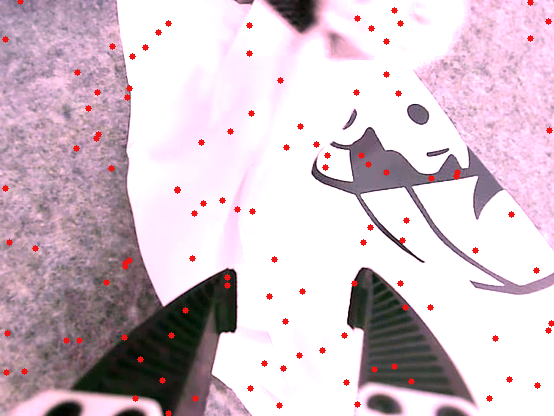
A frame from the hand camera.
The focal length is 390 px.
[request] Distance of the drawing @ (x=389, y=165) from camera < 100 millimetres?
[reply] no
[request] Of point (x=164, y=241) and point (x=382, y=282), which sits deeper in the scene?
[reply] point (x=164, y=241)
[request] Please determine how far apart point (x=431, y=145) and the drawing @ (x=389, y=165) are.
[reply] 22 millimetres
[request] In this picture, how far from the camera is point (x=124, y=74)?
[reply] 164 millimetres
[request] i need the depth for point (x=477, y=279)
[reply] 155 millimetres
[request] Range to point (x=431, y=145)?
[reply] 168 millimetres
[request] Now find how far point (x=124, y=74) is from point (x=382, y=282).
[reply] 133 millimetres
